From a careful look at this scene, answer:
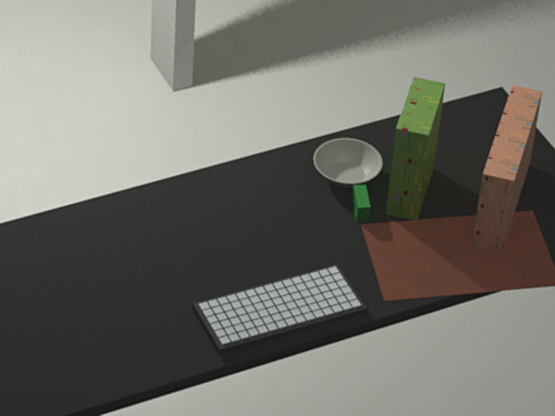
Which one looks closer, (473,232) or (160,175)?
(473,232)

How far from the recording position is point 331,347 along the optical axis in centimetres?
509.3

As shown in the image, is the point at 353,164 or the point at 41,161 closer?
the point at 353,164

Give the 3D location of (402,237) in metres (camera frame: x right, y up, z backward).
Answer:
(0.243, -0.058, -4.362)

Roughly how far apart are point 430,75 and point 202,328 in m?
1.869

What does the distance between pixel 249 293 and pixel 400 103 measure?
1.653m

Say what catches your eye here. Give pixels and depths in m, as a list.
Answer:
- keyboard (278, 308): 4.174 m

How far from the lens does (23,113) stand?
18.500ft

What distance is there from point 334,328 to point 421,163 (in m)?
0.378

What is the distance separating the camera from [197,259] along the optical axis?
4284 mm

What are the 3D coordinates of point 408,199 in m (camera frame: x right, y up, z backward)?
(0.254, 0.016, -4.370)

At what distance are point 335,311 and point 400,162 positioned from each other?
337mm

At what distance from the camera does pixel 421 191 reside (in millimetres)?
4366

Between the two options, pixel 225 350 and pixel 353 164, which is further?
pixel 353 164

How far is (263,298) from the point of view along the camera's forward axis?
419.2 cm

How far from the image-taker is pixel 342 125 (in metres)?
5.677

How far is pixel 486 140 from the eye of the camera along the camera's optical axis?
4595 mm

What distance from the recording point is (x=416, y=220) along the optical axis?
4.400m
